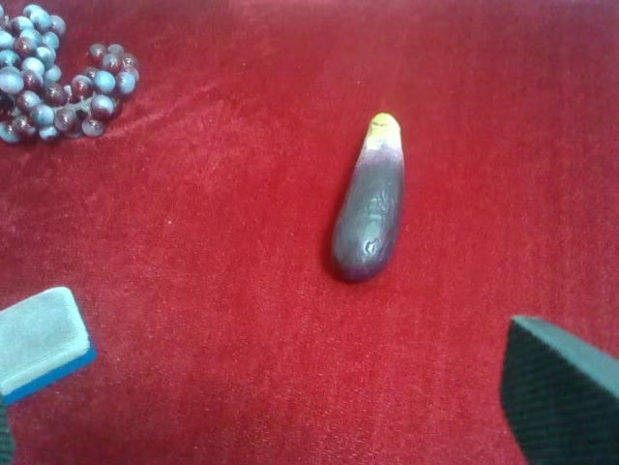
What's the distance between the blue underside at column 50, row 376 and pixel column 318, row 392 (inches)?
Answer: Best guess: 6.6 inches.
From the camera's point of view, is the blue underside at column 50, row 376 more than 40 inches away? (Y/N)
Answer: N.
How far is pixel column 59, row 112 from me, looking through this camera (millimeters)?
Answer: Around 483 millimeters.
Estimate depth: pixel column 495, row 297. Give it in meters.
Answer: About 0.399 meters from the camera.
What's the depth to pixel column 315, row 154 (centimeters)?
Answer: 47.9 centimeters.
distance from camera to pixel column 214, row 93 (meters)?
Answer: Pixel column 214, row 93 sits about 0.524 meters away.
